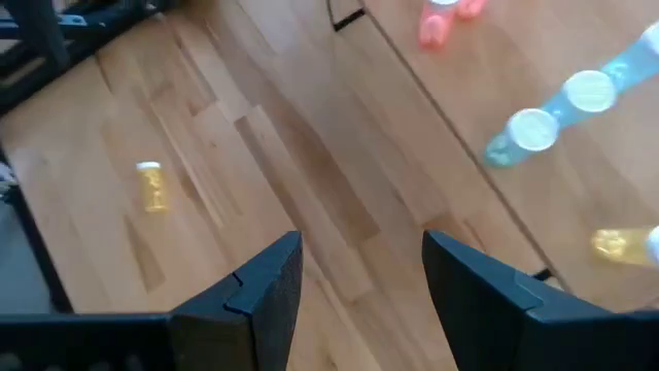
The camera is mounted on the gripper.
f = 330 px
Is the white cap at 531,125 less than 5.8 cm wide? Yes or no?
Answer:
yes
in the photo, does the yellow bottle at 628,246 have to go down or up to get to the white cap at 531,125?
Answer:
up
